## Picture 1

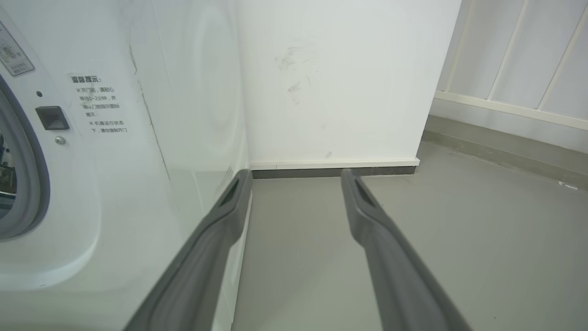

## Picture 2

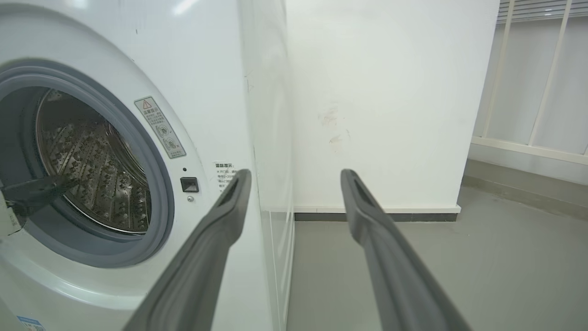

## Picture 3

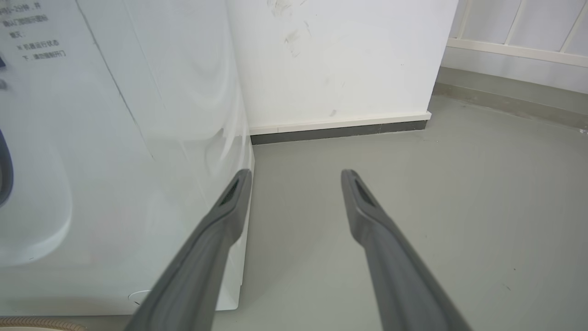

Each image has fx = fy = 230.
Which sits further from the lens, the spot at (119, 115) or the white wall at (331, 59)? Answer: The white wall at (331, 59).
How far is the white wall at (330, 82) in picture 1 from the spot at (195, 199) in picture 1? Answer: About 25.5 in.
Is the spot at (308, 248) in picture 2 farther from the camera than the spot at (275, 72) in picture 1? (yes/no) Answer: Yes.
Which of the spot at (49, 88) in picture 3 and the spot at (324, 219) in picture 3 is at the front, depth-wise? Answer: The spot at (49, 88) in picture 3.
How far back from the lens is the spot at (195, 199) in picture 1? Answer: About 11.3 in.
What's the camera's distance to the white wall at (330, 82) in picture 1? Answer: About 31.0 in.
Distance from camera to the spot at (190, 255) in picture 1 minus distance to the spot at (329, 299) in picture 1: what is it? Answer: About -18.4 in.
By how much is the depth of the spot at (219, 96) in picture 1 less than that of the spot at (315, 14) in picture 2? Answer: 12.6 in.
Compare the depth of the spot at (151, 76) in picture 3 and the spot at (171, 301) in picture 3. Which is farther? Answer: The spot at (151, 76) in picture 3.
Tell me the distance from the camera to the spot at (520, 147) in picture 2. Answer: About 46.3 in.
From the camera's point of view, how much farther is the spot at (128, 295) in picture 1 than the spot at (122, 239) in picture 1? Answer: About 2.5 in.
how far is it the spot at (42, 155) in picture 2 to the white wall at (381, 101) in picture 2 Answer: About 36.9 in.
